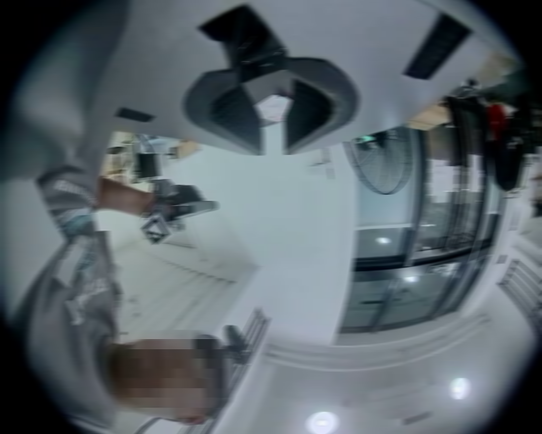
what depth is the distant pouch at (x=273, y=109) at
Depth: 1.8 ft.

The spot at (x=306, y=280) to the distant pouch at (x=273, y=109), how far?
Around 5.5 ft, point to point.

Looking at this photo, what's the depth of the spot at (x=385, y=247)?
I'd estimate 4.6 ft.

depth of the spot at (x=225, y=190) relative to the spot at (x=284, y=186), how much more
Estimated 0.8 ft.

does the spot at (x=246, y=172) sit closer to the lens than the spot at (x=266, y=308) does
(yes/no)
Yes

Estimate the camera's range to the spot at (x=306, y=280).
I'd say 4.8 ft.

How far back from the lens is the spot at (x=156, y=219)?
That's 0.8 ft.

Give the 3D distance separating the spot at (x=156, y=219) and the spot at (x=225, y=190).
~4.1 ft

